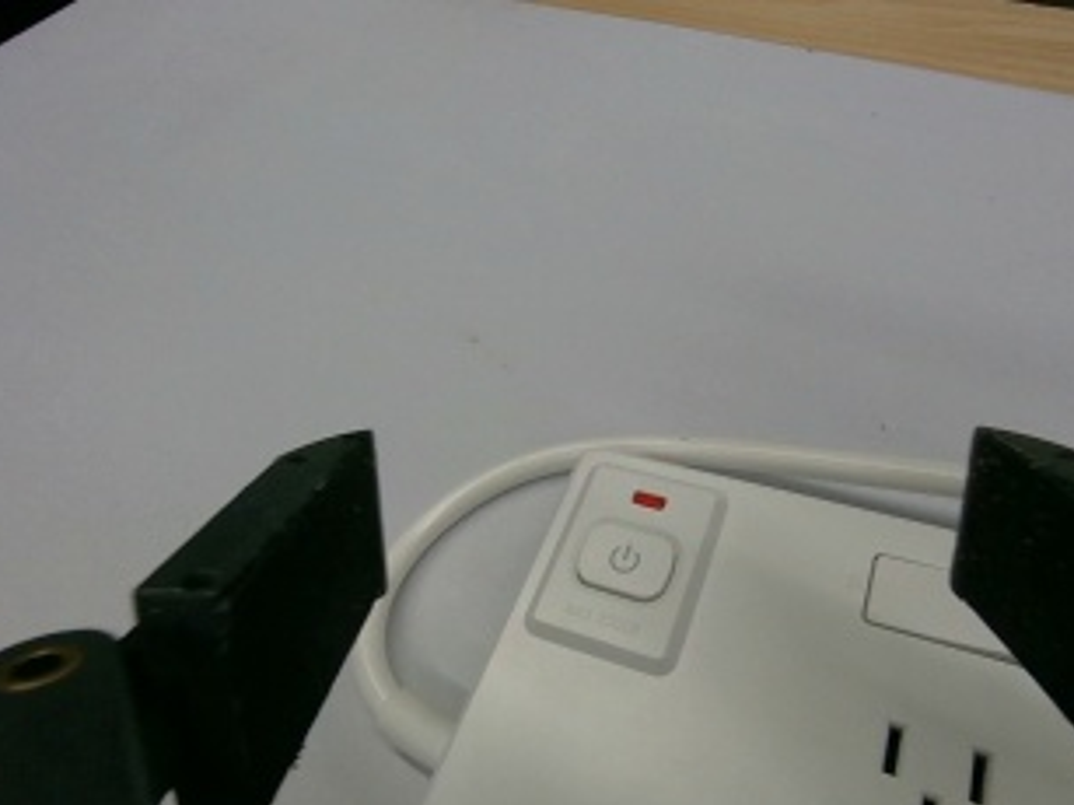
Jaw opening for the power button at 627,554 (cm)? Just the number. 1.8
The power button at 627,554 is how far from the camera (cm)? Just the number. 14.6
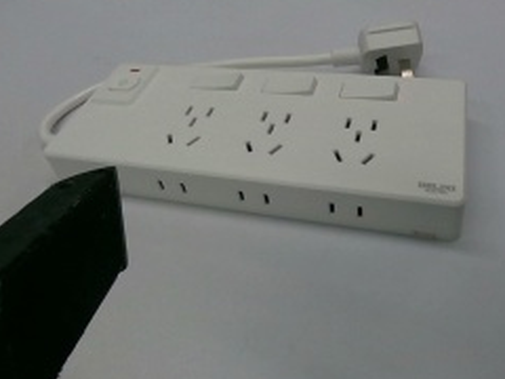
The plug at 392,41 is how far from the camera (cm)? Just the number. 26.5
